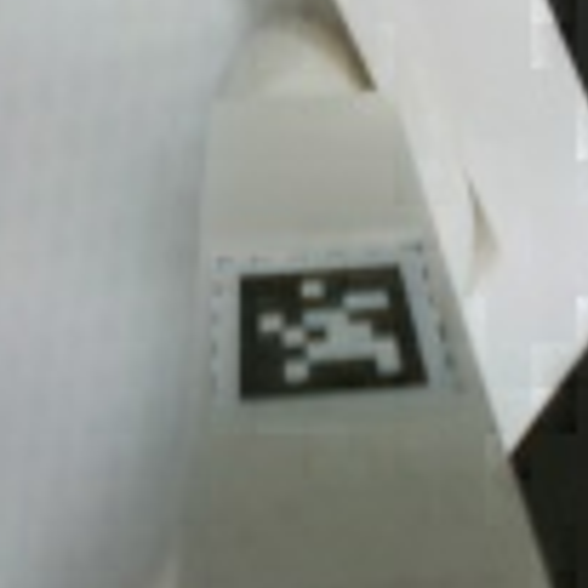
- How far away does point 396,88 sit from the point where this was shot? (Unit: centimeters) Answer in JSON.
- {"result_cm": 15.5}
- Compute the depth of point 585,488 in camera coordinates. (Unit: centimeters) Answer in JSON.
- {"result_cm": 20.9}
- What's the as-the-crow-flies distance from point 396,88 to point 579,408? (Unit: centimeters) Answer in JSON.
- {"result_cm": 7.7}
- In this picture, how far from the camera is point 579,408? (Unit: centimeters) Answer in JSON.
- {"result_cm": 20.5}
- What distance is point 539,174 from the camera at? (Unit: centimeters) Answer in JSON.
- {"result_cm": 16.2}
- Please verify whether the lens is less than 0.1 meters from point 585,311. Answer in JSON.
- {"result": false}
